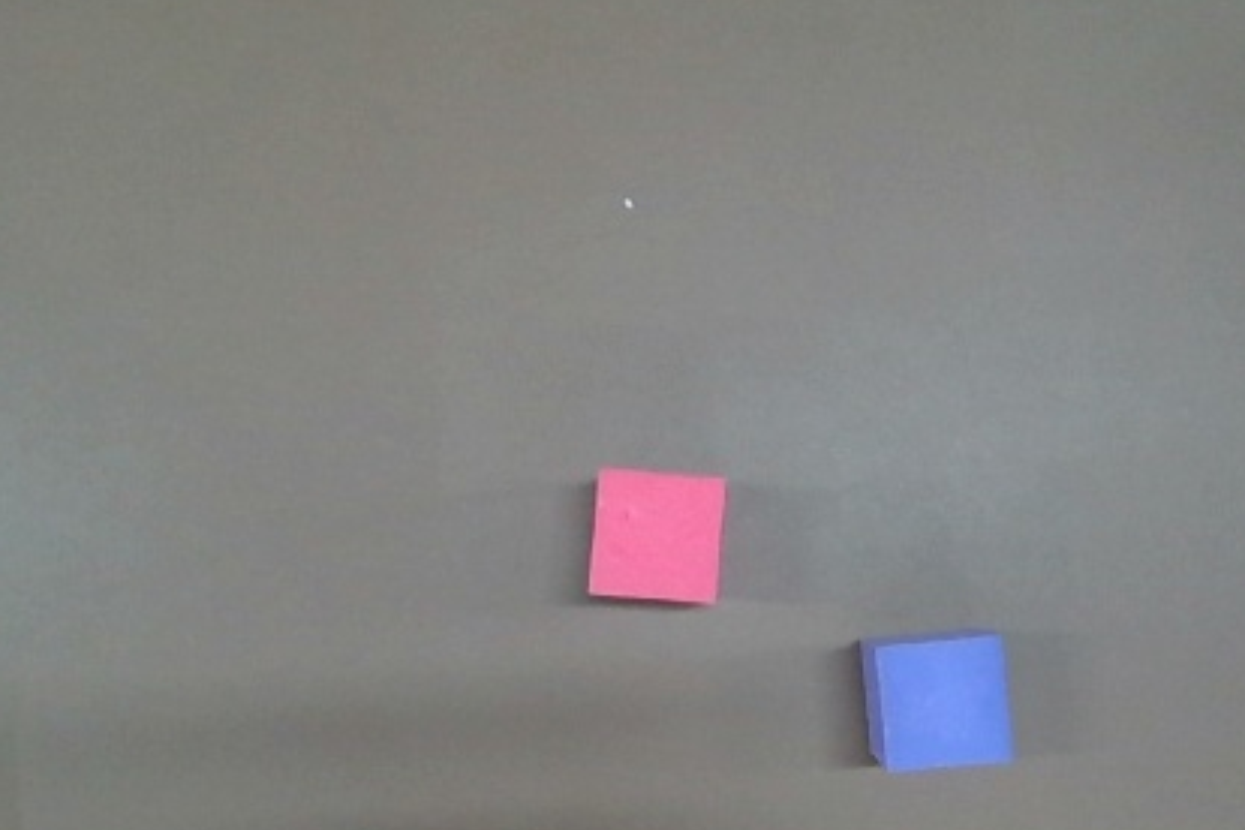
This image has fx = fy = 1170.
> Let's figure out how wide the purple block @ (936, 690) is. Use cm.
6
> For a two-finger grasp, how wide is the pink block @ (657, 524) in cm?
6
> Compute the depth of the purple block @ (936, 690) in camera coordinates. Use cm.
54
